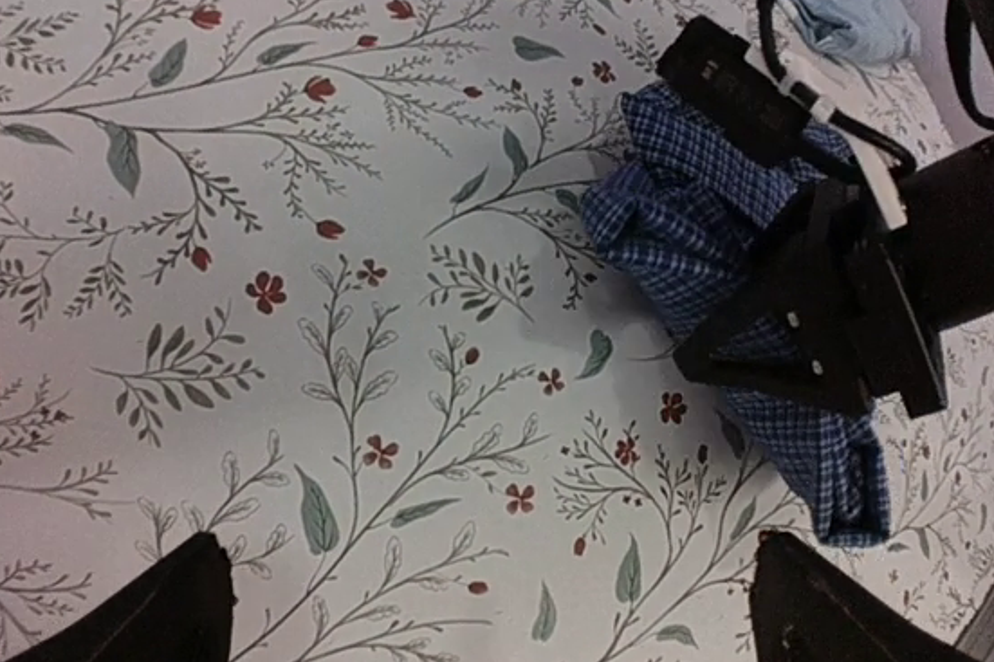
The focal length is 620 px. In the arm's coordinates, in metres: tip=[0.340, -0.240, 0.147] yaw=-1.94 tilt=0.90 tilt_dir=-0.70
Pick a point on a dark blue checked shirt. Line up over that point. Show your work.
Dark blue checked shirt: at (673, 219)
Spot straight below the gripper: (349, 532)
Offset right in the picture ≈ 0.119 m
Offset up in the picture ≈ 0.128 m
Picture right, in the arm's axes = (cos(yaw), sin(yaw)) = (cos(-1.94), sin(-1.94)) = (-0.361, -0.933)
Picture up, in the arm's axes = (-sin(yaw), cos(yaw)) = (0.933, -0.361)
Move = offset right * picture right + offset up * picture up = 0.119 * (-0.361, -0.933) + 0.128 * (0.933, -0.361) = (0.076, -0.157) m
Target = tip + move = (0.340, -0.240) + (0.076, -0.157) = (0.416, -0.397) m
Distance to move = sqrt(0.076^2 + (-0.157)^2) = 0.174 m
Lined up to begin with (within 0.02 m)? 0.174 >= 0.02, so no
